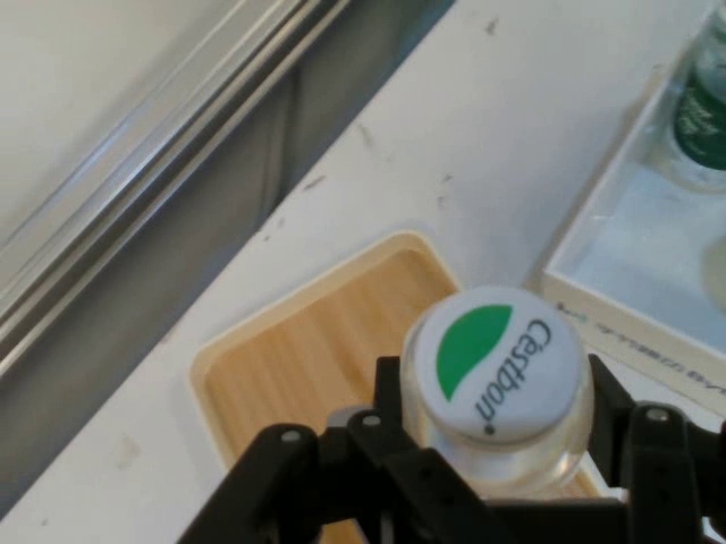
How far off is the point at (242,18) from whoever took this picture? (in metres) 0.624 m
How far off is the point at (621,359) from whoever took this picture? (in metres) 0.416 m
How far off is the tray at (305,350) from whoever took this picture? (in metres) 0.469 m
